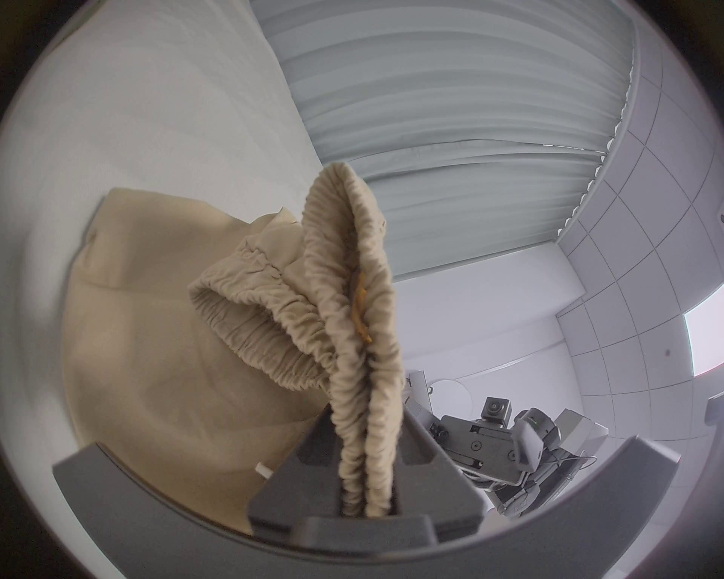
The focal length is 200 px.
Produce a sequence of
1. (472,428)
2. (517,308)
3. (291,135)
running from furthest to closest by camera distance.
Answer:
(517,308) > (291,135) > (472,428)

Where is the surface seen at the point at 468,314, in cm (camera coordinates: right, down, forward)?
(115.5, 26.7, 194.2)

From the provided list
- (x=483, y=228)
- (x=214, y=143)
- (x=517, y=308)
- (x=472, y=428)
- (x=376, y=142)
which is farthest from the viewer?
(x=517, y=308)

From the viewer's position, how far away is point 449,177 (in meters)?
1.13

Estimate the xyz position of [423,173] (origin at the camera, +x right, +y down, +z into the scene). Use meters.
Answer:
(0.396, -0.745, 1.107)

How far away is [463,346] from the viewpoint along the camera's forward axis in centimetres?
213.0

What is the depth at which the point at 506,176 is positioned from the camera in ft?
3.62

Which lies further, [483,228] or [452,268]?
[452,268]

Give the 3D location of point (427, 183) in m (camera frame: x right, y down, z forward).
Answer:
(0.438, -0.714, 1.169)

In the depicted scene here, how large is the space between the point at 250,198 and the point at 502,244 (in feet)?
7.63

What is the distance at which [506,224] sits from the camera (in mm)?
1557

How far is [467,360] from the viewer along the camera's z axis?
207.5 cm

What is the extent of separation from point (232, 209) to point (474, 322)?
7.359 feet

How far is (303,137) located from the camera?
70.6cm

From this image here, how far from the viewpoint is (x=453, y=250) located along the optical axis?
182.2 centimetres

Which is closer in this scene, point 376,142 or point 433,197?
point 376,142

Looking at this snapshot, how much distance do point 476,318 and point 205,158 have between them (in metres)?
2.31

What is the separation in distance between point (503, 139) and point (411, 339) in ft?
6.25

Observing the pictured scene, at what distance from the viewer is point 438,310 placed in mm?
2008

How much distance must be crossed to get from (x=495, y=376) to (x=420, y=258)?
1793mm

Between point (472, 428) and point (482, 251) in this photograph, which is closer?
point (472, 428)

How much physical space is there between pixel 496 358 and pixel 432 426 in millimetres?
2496

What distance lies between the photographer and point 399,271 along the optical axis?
2.02 m
